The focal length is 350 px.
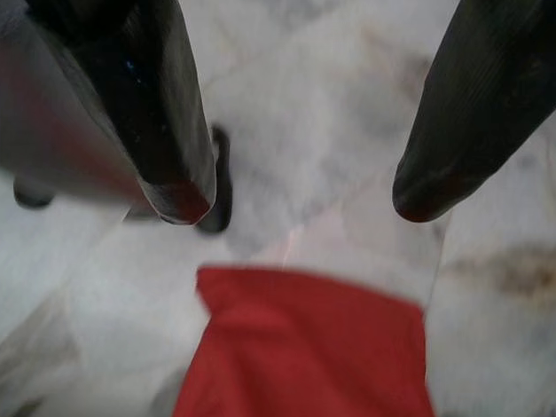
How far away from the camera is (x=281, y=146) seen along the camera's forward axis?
63.3cm

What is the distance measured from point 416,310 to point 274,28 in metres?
0.571

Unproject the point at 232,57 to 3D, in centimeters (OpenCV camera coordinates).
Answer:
(-8.3, -27.9, 64.5)

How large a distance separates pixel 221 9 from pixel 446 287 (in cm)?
66.2

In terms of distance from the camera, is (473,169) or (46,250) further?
(46,250)

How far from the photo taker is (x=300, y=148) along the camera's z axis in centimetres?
63.5

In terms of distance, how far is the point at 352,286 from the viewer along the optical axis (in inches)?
23.07

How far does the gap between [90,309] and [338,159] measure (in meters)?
0.507

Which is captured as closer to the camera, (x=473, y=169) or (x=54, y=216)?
(x=473, y=169)

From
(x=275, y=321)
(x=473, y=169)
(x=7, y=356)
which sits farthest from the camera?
(x=7, y=356)

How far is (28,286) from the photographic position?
0.593m

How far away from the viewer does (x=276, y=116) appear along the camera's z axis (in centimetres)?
63.8

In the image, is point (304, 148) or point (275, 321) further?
point (304, 148)

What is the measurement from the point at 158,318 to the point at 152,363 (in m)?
0.077

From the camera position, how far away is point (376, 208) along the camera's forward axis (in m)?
0.634

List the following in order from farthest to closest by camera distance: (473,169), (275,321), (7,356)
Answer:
(7,356)
(275,321)
(473,169)

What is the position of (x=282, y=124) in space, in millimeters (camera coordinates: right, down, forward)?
(8, -152, 637)

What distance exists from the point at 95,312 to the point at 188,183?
2.038 ft

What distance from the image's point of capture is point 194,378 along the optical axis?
0.430 meters

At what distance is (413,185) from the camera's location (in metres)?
0.088

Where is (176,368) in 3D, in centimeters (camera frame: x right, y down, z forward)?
(-17.2, 27.3, 58.9)

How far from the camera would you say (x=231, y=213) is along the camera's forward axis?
61.7cm

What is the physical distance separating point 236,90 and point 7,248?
485 millimetres
